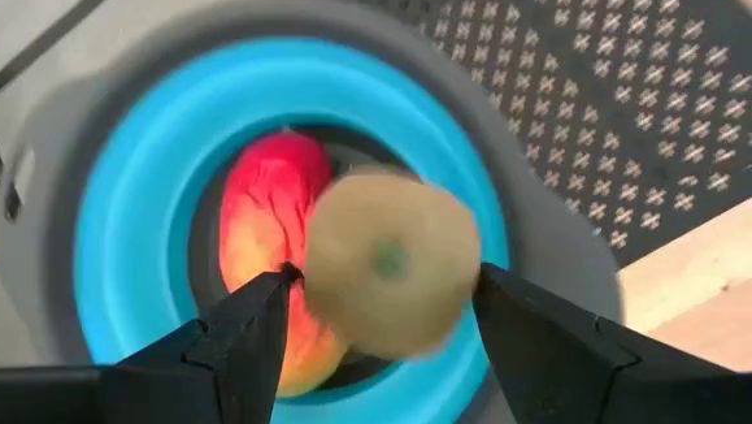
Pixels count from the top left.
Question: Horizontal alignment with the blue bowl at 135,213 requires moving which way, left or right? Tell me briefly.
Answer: To reach the blue bowl at 135,213, the hand has to go left.

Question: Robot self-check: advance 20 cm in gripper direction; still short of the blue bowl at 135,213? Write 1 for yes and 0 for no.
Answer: 0

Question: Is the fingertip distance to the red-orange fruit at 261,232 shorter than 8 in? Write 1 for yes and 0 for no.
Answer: 1

